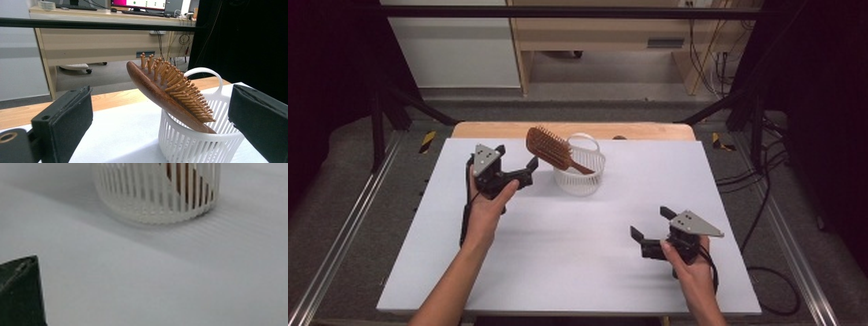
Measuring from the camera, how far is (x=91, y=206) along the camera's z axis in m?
0.34

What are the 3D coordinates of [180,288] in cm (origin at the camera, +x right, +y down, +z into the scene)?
(2.5, 3.0, 22.9)

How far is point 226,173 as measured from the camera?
0.37 m

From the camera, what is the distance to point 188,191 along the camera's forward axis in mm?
278

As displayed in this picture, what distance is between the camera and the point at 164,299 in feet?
0.73

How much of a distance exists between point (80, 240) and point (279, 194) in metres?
0.19

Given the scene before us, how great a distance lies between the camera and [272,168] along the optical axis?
0.36m

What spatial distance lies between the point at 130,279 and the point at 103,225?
8.0 centimetres

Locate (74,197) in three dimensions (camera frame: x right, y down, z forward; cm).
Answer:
(-7.2, -4.9, 35.5)

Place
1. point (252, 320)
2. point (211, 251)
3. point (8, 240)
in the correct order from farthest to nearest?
point (8, 240), point (211, 251), point (252, 320)

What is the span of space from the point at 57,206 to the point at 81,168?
0.09 metres

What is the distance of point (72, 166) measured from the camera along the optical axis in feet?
1.39

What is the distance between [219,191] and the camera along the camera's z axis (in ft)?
1.09

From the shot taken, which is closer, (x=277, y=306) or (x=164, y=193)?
(x=277, y=306)

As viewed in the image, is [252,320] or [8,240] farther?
[8,240]

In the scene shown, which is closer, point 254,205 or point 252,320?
point 252,320

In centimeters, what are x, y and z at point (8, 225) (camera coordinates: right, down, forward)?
(-12.7, -1.8, 32.2)

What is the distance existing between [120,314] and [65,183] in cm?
21.7

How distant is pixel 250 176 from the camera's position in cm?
35.3

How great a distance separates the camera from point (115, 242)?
11.11 inches

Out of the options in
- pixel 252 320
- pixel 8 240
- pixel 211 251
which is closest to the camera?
pixel 252 320

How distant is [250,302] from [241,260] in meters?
0.04

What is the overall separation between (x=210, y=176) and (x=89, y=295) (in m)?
0.14
